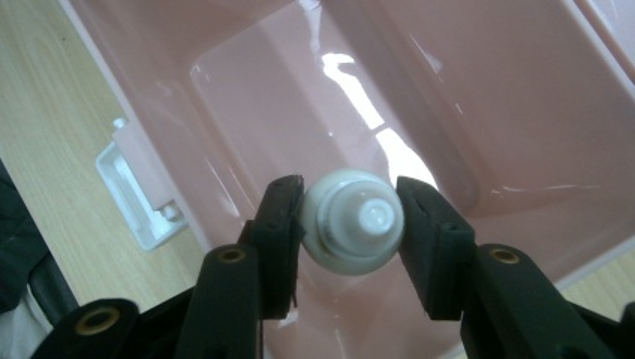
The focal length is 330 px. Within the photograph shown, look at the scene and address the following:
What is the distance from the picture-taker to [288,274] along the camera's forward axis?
2.93 inches

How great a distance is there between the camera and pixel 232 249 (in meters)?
0.071

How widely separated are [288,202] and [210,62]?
20.0 cm

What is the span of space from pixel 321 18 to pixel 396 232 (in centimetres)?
21.1

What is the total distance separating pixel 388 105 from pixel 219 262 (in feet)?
0.671

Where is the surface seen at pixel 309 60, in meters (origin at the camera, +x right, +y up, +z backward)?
(-0.006, 0.089, -0.244)

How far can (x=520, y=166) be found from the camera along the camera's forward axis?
202 mm

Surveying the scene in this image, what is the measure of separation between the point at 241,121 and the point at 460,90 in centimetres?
15.5

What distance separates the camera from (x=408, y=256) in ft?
0.292

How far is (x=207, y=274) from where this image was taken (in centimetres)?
6.3

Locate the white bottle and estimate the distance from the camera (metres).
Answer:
(352, 220), 0.081 metres

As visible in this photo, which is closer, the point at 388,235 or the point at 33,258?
the point at 388,235

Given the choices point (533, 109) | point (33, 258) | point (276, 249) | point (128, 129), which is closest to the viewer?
point (276, 249)

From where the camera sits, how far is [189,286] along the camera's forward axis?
235 mm

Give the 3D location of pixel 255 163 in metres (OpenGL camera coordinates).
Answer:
(-0.046, 0.011, -0.240)

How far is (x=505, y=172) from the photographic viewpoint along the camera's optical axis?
0.712 feet

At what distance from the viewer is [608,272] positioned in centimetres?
23.7

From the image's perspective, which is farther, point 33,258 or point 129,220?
point 33,258
